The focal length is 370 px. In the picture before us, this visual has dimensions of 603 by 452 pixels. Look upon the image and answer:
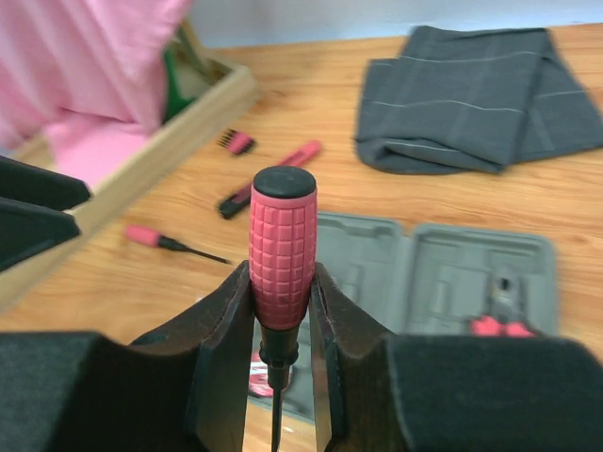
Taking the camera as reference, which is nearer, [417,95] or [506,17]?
[417,95]

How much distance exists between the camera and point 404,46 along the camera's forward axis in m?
0.532

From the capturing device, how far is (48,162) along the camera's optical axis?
0.628 meters

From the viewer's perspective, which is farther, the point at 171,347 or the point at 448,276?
the point at 448,276

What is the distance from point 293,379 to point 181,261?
0.207 m

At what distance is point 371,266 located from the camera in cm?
37.1

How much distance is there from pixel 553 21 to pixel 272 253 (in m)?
0.604

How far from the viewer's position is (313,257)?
0.388ft

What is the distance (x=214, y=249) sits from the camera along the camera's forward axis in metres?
0.445

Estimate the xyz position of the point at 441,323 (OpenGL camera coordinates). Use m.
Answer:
(0.123, -0.087, -0.316)

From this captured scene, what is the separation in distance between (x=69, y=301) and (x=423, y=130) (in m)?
0.481

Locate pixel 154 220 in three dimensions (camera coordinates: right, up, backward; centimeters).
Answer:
(-19.8, 0.4, -50.0)

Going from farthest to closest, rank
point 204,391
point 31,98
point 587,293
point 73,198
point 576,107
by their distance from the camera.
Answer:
point 31,98 → point 576,107 → point 587,293 → point 73,198 → point 204,391

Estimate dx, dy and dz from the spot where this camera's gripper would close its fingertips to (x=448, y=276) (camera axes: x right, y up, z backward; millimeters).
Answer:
(144, -29, -186)

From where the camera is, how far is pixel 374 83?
1.689 feet

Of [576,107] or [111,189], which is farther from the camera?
[111,189]

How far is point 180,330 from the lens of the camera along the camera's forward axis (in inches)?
3.17

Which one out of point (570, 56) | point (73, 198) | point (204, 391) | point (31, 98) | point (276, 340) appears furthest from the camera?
point (31, 98)

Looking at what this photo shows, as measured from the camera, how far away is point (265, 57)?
0.645 m

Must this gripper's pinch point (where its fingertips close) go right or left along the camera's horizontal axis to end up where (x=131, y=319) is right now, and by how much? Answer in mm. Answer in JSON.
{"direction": "left", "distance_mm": 188}

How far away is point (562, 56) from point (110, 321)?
0.644 meters

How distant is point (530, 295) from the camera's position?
30.1cm

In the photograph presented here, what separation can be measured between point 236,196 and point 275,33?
370 mm

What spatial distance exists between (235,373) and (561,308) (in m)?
0.323

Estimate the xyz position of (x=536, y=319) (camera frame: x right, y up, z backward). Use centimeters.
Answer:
(19.0, -7.7, -29.0)

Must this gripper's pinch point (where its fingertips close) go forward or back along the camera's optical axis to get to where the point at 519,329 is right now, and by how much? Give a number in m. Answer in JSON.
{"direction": "forward", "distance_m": 0.138}

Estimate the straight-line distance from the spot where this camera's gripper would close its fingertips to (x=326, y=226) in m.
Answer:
0.264
